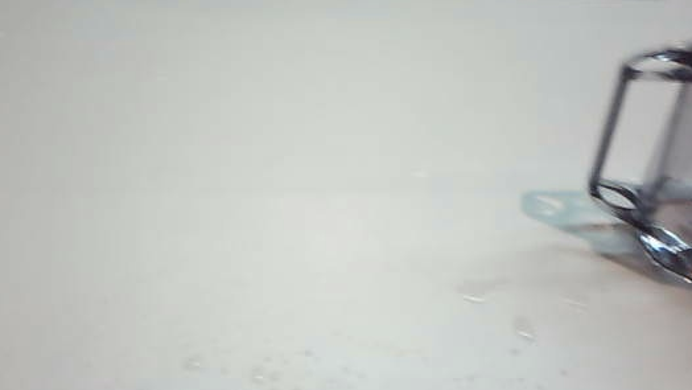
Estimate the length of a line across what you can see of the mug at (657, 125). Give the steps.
Actual size ~ 10.7 cm
Endpoints: (657, 50), (657, 265)
Size in the image = 265 - 50 = 215 px
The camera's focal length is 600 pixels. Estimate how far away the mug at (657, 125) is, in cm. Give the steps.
Distance from the camera = focal length * actual size / size in the image = 600 * 10.7 / 215 = 29.9 cm
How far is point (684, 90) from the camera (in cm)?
26.6
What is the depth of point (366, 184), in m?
0.35
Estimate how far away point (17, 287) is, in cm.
27.2
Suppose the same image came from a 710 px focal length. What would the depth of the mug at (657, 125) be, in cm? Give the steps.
Distance from the camera = focal length * actual size / size in the image = 710 * 10.7 / 215 = 35.3 cm
